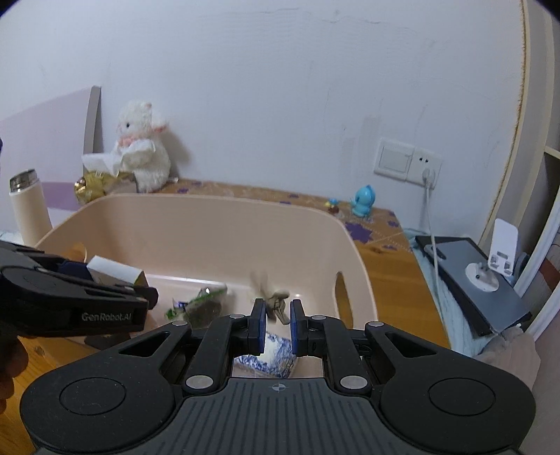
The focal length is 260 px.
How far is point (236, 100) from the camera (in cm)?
54.0
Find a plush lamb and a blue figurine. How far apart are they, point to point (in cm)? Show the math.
Plush lamb: pixel (142, 152), depth ≈ 50.6 cm
Blue figurine: pixel (364, 198), depth ≈ 54.1 cm
Offset in the image plane ≈ 50.4 cm
Depth offset = 54.1 - 50.6 = 3.5 cm
Total distance = √(offset in the image plane² + depth offset²) = √(50.4² + 3.5²) = 50.5 cm
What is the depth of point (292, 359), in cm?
22.6
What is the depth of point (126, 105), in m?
0.481
